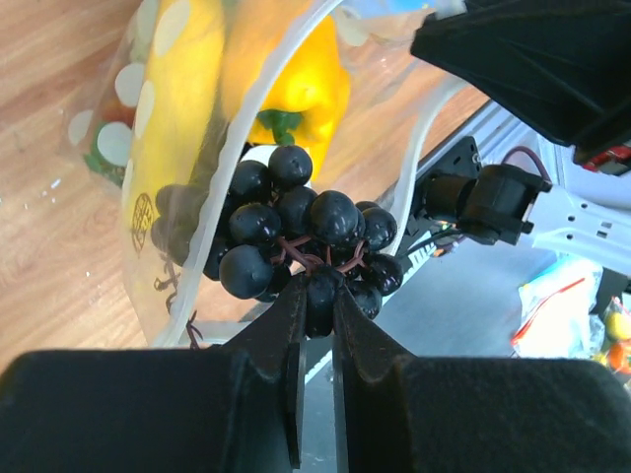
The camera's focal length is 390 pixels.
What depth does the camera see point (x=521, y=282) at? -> 745mm
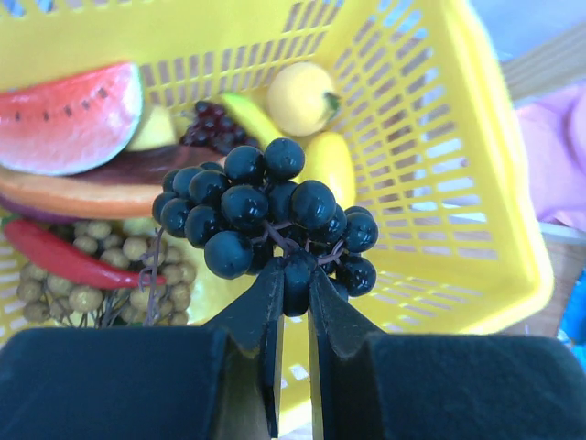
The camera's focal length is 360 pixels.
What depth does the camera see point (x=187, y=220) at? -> 147mm
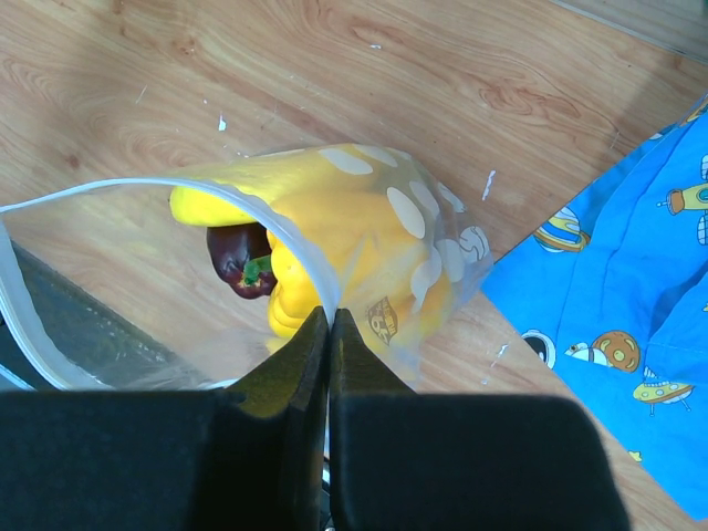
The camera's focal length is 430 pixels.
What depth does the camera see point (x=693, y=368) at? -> 323mm
